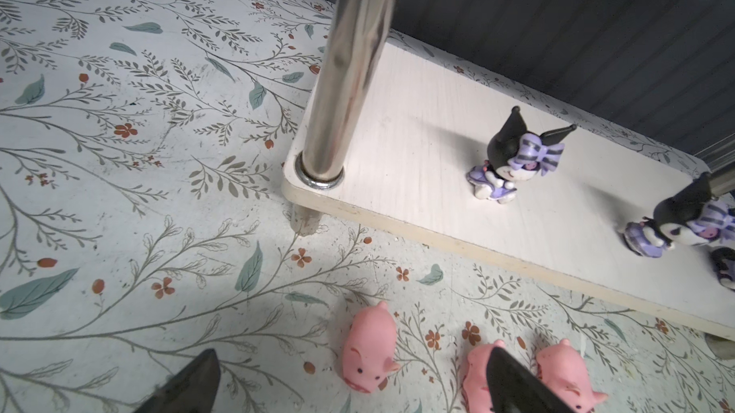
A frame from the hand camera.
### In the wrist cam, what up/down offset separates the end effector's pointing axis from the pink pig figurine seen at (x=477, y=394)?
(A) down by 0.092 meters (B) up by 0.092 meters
(A) down by 0.092 meters

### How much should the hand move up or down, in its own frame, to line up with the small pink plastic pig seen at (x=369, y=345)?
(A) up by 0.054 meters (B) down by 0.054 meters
(B) down by 0.054 meters

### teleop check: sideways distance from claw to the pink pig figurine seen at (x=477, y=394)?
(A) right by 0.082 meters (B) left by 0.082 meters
(A) right by 0.082 meters

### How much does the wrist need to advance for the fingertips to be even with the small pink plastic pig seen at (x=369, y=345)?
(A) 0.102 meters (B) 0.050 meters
(B) 0.050 meters

